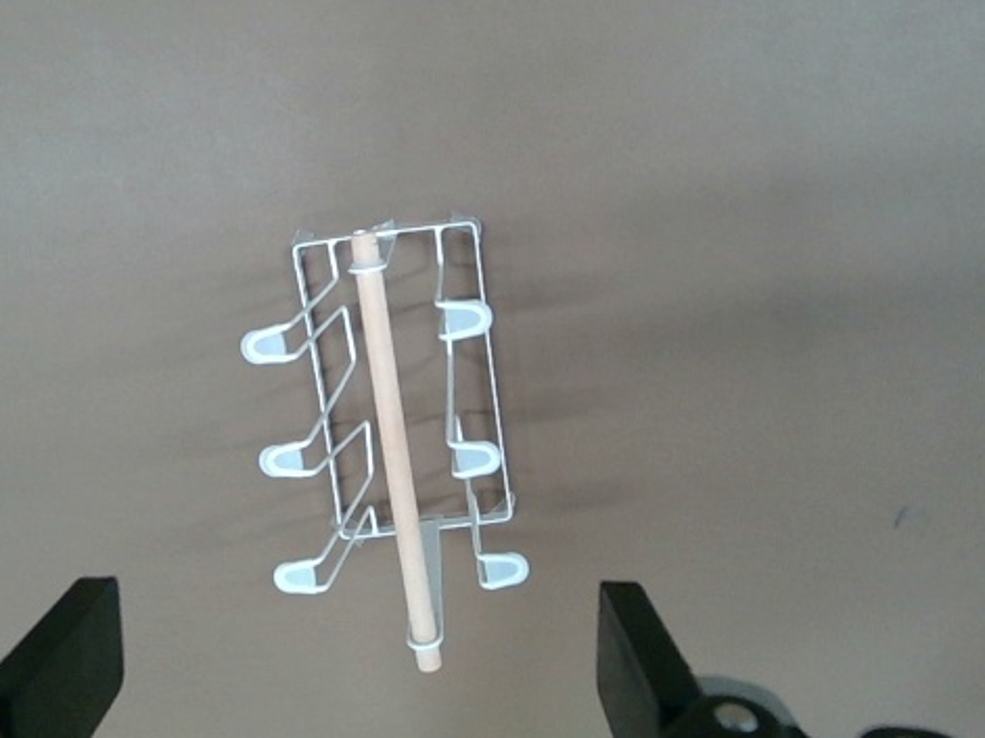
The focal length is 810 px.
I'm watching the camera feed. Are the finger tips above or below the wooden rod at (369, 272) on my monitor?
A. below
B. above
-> A
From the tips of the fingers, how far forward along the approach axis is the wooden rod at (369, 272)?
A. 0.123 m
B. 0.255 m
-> B
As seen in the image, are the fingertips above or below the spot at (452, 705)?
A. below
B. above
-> B
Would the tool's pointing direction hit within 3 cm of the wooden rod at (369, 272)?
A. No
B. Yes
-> A
